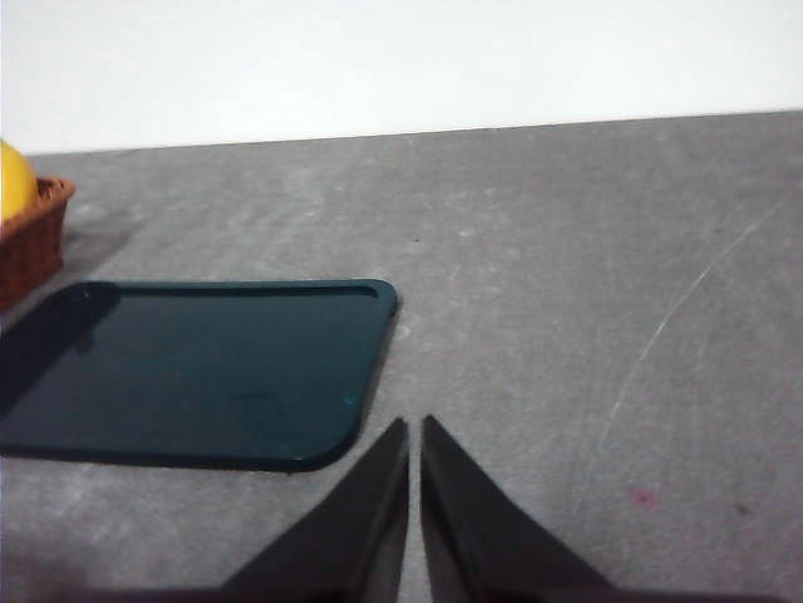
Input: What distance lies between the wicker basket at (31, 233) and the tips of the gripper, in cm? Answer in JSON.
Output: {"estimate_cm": 43.4}
